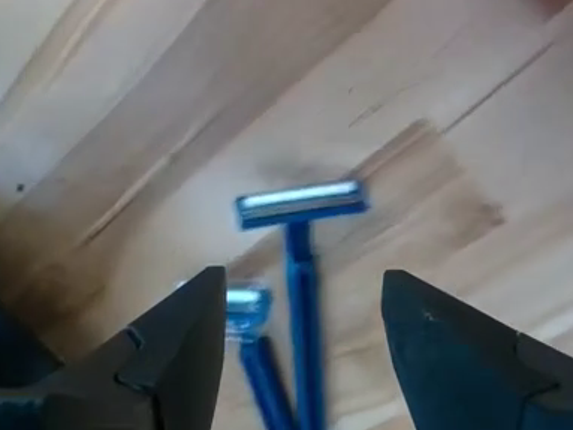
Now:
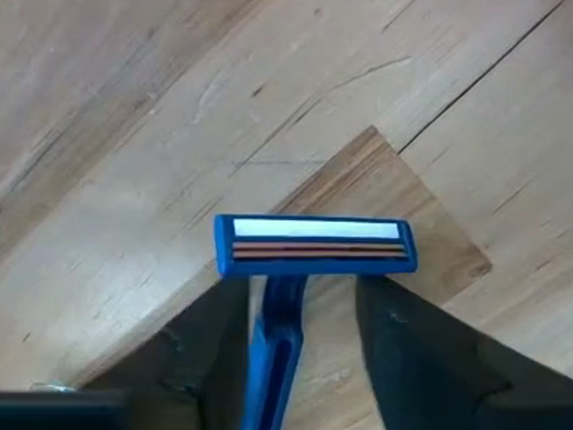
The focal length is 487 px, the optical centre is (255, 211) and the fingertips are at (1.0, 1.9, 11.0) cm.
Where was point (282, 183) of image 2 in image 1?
[358, 153]
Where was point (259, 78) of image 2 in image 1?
[349, 84]
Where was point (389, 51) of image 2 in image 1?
[436, 69]
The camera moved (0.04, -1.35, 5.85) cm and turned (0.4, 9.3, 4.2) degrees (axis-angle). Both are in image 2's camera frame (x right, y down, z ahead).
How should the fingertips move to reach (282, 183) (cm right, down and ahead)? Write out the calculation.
Same point in image 1: (358, 153)
Lens distortion: small
Without the rotation = (358, 153) rotated by (-0.4, -9.3, -4.2) degrees = (273, 153)
Disparity in y = 153 - 183 = -30 px
Pixels from centre = 153 - 211 = -58 px
Depth = (focal length * move down - pixels from centre * move ahead) / disparity = (487 * (-1.35) - (-58) * 5.85) / (-30) = (-657.45 - (-339.3)) / (-30) = -318.15 / (-30) = 10.6 cm
Right of the camera = (x - centre x) * depth / focal length = (282 - 255) * 10.6 / 487 = 0.6 cm
Down from the camera = (y - centre y) * depth / focal length = (183 - 211) * 10.6 / 487 = -0.6 cm
From the fingertips = (right, down, depth) - fingertips = (0.6, -0.6, 10.6) - (1.0, 1.9, 11.0) = (-0.4, -2.5, -0.4) cm
Between the fingers? no
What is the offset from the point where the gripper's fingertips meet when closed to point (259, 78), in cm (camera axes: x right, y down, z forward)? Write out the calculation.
Same point in image 1: (349, 84)
Lens distortion: small
Without the rotation = (349, 84) rotated by (-0.4, -9.3, -4.2) degrees = (260, 86)
Disparity in y = 86 - 78 = 8 px, too small to triangulate
Estimated depth ~ 9.9 cm
Right of the camera = (x - centre x) * depth / focal length = (259 - 255) * 9.9 / 487 = 0.1 cm
Down from the camera = (y - centre y) * depth / focal length = (78 - 211) * 9.9 / 487 = -2.7 cm
From the fingertips = (right, down, depth) - fingertips = (0.1, -2.7, 9.9) - (1.0, 1.9, 11.0) = (-0.9, -4.6, -1.1) cm
Between the fingers? no
